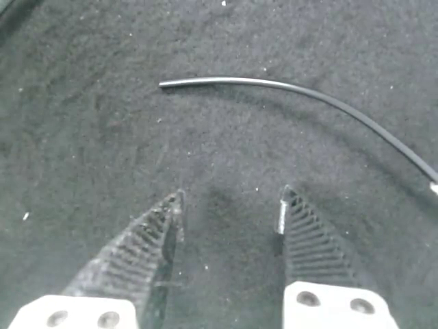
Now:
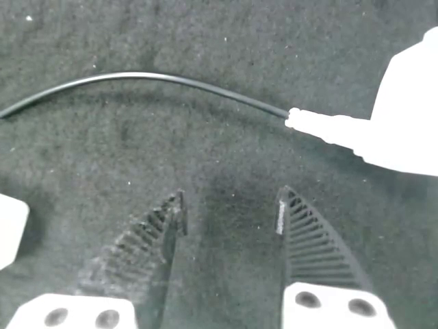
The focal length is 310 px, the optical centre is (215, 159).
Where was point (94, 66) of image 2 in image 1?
[265, 70]
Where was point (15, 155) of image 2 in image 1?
[161, 126]
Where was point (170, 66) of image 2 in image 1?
[334, 93]
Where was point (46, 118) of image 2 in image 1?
[203, 102]
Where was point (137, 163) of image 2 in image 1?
[272, 173]
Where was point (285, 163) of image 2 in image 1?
[405, 218]
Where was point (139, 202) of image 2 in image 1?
[262, 210]
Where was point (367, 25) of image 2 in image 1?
out of view
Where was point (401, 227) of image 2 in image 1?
out of view
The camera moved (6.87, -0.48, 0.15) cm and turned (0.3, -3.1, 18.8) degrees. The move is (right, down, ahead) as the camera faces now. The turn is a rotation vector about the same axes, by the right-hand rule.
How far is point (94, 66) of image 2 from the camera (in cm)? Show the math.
Same point in image 1: (265, 70)
Lens distortion: small
Without the rotation = (265, 70) rotated by (-0.3, 3.1, -18.8) degrees = (251, 57)
Shift in x = 251 - 94 = 157 px
Pixels from centre = 251 - 215 = 36 px
Depth = (focal length * move right - pixels from centre * move ahead) / shift = (310 * 6.87 - 36 * 0.15) / 157 = (2129.7 - 5.4) / 157 = 2124.3 / 157 = 13.5 cm
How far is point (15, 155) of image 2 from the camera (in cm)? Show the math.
Same point in image 1: (161, 126)
Lens distortion: small
Without the rotation = (161, 126) rotated by (-0.3, 3.1, -18.8) degrees = (170, 144)
Shift in x = 170 - 15 = 155 px
Pixels from centre = 170 - 215 = -45 px
Depth = (focal length * move right - pixels from centre * move ahead) / shift = (310 * 6.87 - (-45) * 0.15) / 155 = (2129.7 - (-6.75)) / 155 = 2136.45 / 155 = 13.8 cm
